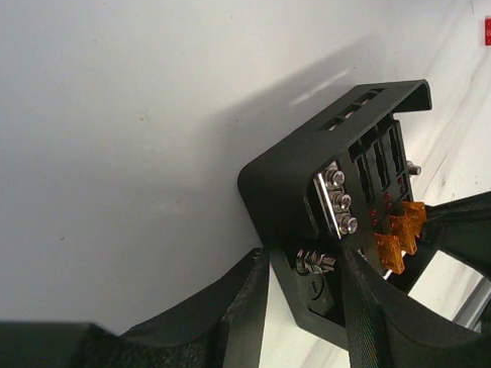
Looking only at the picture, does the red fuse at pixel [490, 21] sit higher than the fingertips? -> yes
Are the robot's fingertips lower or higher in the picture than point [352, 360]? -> higher
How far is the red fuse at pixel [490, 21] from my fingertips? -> 24.7 centimeters
